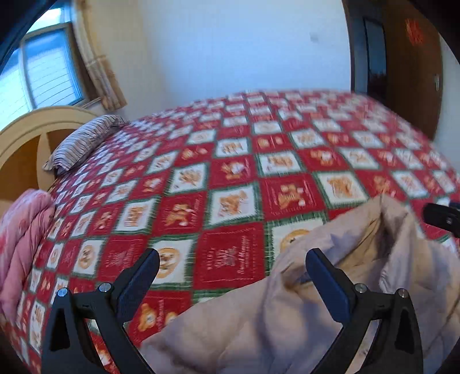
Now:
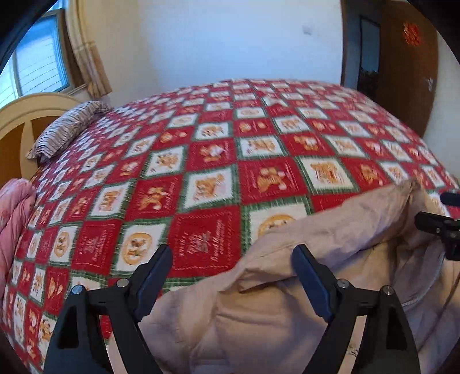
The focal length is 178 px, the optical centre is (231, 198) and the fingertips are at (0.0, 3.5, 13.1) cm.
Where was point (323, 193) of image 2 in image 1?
[338, 208]
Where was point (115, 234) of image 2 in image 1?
[143, 248]
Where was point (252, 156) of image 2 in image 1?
[272, 174]
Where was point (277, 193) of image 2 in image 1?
[296, 210]
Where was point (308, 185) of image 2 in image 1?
[325, 201]
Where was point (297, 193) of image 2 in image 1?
[316, 209]
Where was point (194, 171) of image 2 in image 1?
[217, 189]
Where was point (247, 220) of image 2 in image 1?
[269, 235]
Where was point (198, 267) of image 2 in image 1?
[225, 279]
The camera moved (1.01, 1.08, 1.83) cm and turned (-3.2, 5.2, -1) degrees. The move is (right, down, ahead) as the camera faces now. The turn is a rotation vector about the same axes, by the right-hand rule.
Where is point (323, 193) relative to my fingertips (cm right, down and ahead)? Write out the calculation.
Same point in image 1: (338, 208)
Lens distortion: too large to triangulate
Depth by eye ≈ 23.2 cm
Right of the camera ≈ 13.1 cm
Down from the camera ≈ -0.7 cm
Offset = (right, down, depth) - fingertips = (13.1, -0.7, 23.2) - (0.0, 3.5, 13.1) = (13.1, -4.2, 10.1) cm
Between the fingers? no
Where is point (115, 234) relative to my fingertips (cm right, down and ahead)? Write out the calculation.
Same point in image 1: (143, 248)
Lens distortion: too large to triangulate
Depth by eye ≈ 22.7 cm
Right of the camera ≈ -17.8 cm
Down from the camera ≈ 5.5 cm
Offset = (right, down, depth) - fingertips = (-17.8, 5.5, 22.7) - (0.0, 3.5, 13.1) = (-17.8, 2.0, 9.6) cm
Between the fingers? no
